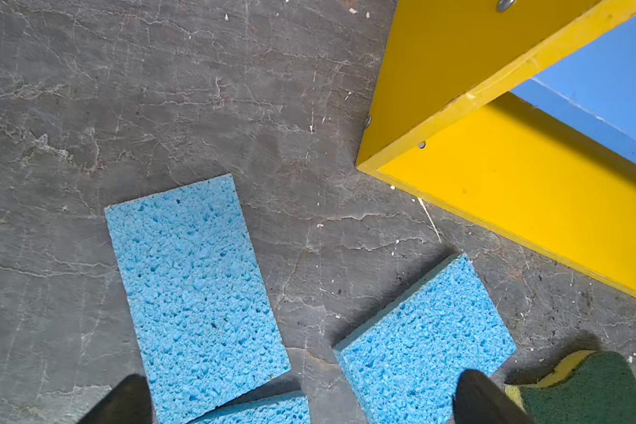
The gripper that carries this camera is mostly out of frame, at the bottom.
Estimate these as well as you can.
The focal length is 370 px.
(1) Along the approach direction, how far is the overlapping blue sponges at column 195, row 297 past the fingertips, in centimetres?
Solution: 10.2
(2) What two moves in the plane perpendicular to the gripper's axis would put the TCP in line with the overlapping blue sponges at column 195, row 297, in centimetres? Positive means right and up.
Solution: [-6.3, -6.0]
